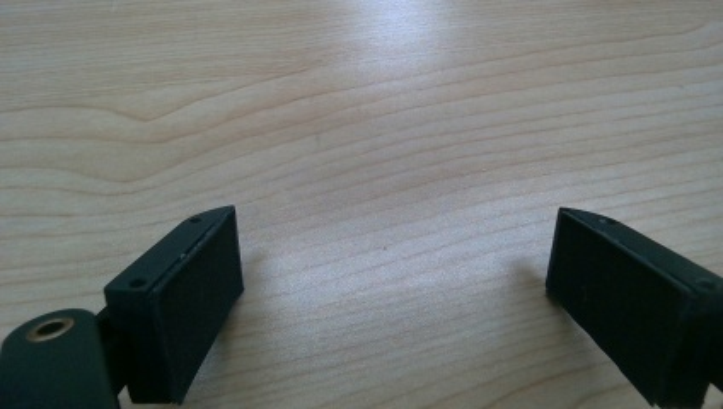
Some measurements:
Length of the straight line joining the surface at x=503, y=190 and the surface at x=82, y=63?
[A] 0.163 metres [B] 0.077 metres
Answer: [A]
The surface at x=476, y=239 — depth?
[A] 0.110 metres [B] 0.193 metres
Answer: [A]
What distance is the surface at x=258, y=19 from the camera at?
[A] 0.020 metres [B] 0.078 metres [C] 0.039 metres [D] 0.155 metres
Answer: [D]
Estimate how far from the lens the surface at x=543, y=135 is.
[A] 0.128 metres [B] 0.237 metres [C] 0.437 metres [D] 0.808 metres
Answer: [A]
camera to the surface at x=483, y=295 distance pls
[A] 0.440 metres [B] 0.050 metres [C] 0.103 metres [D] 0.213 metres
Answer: [C]
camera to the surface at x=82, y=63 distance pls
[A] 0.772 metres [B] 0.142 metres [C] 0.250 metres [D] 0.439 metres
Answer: [B]
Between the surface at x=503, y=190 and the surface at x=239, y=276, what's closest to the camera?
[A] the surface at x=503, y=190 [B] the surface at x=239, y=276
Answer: [B]
